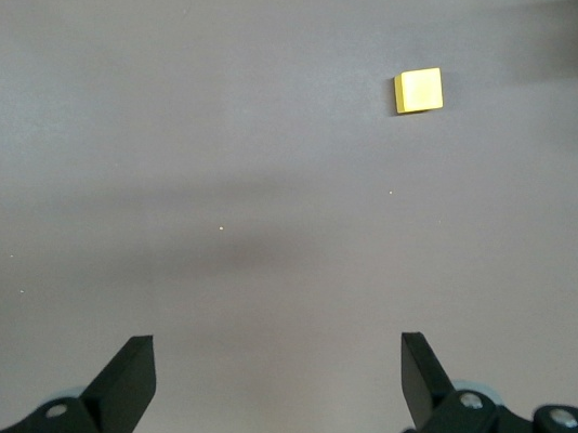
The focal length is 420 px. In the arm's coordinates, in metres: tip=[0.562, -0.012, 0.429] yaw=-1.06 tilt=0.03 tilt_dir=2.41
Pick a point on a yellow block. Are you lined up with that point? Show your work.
Yellow block: at (417, 87)
Where the gripper would land: (304, 192)
Gap right in the image ~ 0.144 m
Gap up in the image ~ 0.140 m
Image right, in the arm's axes = (cos(yaw), sin(yaw)) = (cos(-1.06), sin(-1.06)) = (0.489, -0.872)
Image up, in the arm's axes = (-sin(yaw), cos(yaw)) = (0.872, 0.489)
Move = gap right * image right + gap up * image up = 0.144 * (0.489, -0.872) + 0.140 * (0.872, 0.489) = (0.192, -0.057) m
Goal = tip + move = (0.562, -0.012) + (0.192, -0.057) = (0.754, -0.069) m
Distance to move = sqrt(0.192**2 + (-0.057)**2) = 0.200 m
Lined up (within 0.02 m)? 0.200 >= 0.02, so no
